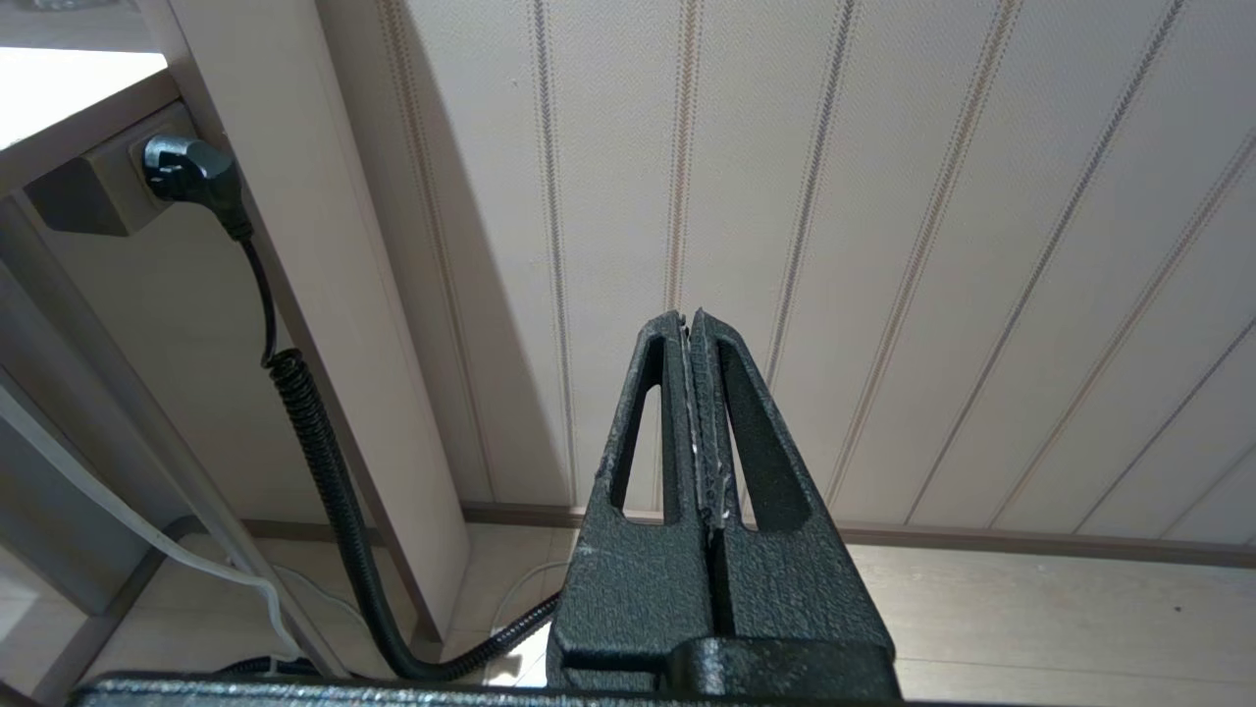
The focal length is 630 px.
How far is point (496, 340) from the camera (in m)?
0.715
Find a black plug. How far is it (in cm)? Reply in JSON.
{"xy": [189, 170], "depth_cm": 34.3}
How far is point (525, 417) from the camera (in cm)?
80.3
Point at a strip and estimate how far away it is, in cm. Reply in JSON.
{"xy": [1135, 81], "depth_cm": 46.5}
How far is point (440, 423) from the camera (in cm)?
82.3
